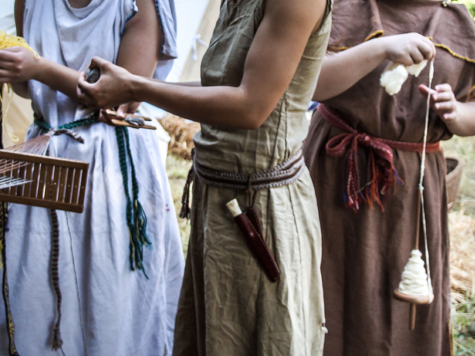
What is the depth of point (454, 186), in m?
4.438
